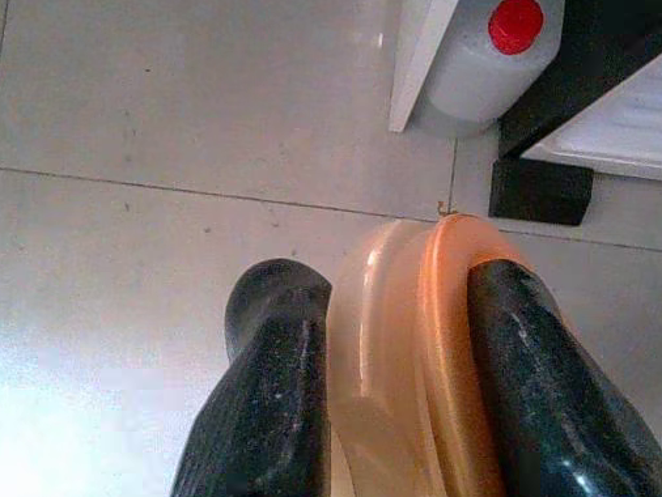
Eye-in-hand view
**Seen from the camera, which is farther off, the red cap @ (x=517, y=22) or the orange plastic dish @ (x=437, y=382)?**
I think the red cap.

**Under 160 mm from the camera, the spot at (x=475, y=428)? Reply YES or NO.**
YES

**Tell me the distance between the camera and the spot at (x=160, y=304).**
Roughly 651 mm from the viewpoint.

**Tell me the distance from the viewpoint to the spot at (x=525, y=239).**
Close to 643 mm.

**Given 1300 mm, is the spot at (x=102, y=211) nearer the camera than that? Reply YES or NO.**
YES

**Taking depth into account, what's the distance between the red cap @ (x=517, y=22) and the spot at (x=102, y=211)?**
Approximately 504 mm.

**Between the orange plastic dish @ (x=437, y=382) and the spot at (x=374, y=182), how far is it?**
Roughly 593 mm.

